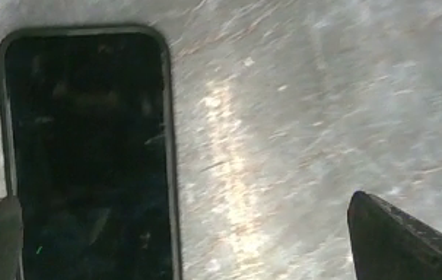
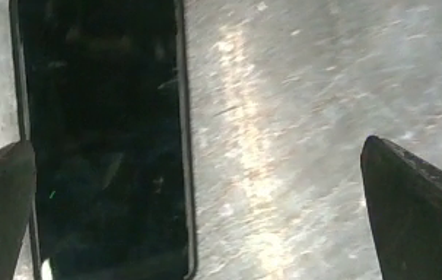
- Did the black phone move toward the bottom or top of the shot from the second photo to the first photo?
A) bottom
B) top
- A
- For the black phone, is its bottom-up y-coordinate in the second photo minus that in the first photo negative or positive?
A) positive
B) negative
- A
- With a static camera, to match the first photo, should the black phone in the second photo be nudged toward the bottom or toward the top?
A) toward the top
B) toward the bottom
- B
